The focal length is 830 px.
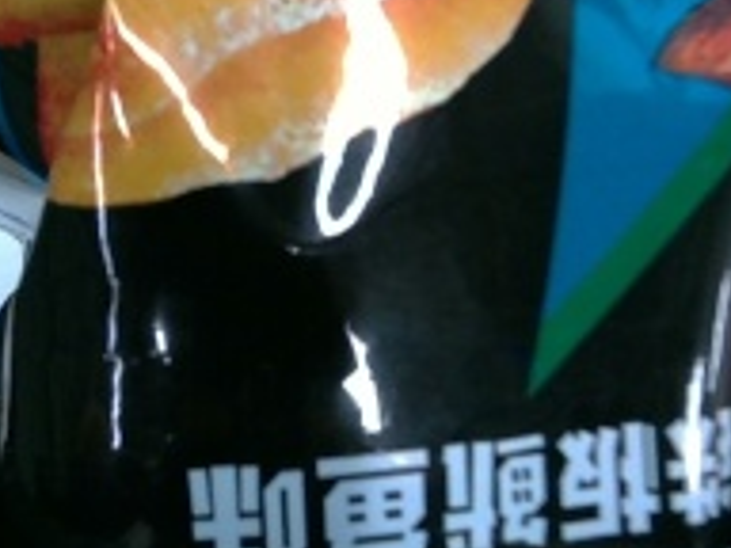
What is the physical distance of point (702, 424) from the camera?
6.9cm

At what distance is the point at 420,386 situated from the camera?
0.061m

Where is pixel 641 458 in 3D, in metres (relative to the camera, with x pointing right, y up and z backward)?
(0.020, -0.014, -0.067)

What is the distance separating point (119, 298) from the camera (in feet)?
0.185

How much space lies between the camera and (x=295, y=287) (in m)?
0.058

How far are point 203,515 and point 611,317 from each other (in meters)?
0.033

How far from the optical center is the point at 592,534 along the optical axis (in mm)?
66

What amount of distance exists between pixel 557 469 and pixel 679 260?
0.018m

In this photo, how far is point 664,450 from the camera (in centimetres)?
6.7

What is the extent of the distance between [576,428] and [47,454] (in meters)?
0.039

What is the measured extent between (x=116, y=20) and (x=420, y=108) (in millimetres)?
22

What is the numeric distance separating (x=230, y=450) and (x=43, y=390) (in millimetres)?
14

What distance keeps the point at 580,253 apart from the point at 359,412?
0.020 meters

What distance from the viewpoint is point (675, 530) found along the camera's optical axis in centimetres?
6.8

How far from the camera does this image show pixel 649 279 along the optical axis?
6.5 cm

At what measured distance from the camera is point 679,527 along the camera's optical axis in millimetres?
68

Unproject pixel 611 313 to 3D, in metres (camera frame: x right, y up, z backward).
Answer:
(0.018, -0.003, -0.065)

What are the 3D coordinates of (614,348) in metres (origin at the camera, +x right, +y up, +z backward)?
(0.018, -0.006, -0.065)
